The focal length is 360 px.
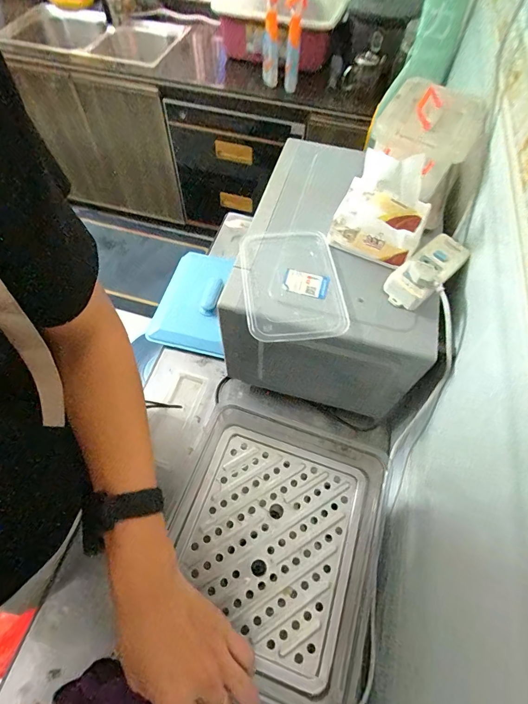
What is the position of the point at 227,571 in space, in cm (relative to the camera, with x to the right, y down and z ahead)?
(-4.9, 29.2, 48.1)

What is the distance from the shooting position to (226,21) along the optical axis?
1304 millimetres

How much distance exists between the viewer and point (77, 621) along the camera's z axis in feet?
1.940

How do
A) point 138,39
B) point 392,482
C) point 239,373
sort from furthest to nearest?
1. point 138,39
2. point 239,373
3. point 392,482

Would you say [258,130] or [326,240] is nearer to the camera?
[326,240]

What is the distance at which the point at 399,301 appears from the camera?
527 millimetres

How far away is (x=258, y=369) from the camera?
0.683 meters

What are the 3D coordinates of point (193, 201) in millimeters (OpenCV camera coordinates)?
(-357, -760, 1825)

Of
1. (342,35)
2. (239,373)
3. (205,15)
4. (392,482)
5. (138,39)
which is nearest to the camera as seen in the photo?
(392,482)

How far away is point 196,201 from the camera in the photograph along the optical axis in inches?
71.71

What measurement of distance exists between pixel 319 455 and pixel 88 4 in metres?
2.088

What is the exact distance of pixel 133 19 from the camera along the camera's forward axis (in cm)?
150.9

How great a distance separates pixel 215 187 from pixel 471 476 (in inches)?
64.08

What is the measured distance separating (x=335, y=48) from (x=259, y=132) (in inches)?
14.15

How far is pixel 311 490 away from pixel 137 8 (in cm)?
195.5

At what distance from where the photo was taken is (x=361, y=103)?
1181 mm

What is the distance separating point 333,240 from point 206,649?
1.777ft

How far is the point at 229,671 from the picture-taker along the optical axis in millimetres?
324

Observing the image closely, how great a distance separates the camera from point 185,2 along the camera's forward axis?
56.21 inches

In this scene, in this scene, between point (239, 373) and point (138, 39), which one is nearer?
point (239, 373)

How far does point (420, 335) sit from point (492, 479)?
0.769 ft

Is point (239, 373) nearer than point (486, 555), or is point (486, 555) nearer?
point (486, 555)

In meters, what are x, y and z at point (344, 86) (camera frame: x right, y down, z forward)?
(0.269, -0.881, 1.200)
